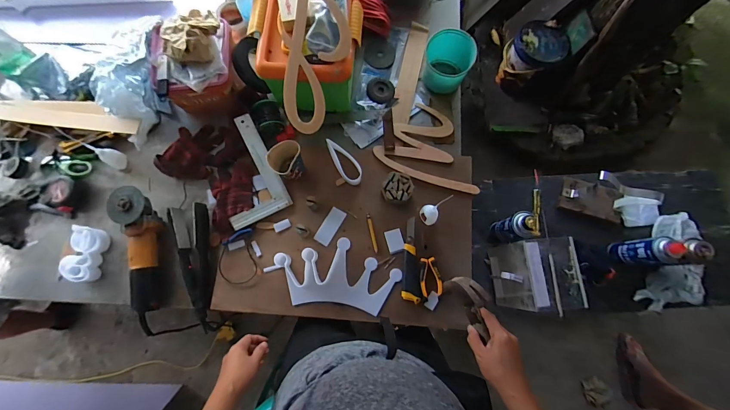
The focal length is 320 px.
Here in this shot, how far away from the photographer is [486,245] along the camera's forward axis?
0.95 metres

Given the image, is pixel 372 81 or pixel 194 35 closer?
pixel 194 35

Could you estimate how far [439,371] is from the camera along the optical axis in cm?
62.9

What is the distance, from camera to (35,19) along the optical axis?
975 millimetres

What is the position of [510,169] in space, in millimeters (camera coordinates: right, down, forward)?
(641, -158, 1416)

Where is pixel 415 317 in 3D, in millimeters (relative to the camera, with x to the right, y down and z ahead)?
(116, 259, 739)

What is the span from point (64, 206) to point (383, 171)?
0.78 metres

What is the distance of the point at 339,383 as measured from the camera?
428 millimetres

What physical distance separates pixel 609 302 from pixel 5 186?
168.1 cm

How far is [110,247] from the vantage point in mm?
789

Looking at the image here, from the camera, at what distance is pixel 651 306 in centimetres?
91.0

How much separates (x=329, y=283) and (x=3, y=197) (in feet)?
2.79

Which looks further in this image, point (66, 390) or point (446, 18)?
point (66, 390)

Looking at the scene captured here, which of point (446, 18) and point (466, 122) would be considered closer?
point (446, 18)

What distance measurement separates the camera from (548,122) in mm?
1446

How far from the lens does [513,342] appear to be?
0.55 meters

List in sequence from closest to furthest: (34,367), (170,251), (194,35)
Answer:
(194,35) < (170,251) < (34,367)

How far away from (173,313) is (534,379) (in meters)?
1.63

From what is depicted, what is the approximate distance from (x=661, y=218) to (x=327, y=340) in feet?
3.38

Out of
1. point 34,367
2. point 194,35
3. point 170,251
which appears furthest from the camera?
point 34,367

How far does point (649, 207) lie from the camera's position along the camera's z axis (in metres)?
0.98

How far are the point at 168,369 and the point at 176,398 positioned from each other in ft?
0.51

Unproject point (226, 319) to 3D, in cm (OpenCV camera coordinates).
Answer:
(-59.3, 48.8, 137.5)
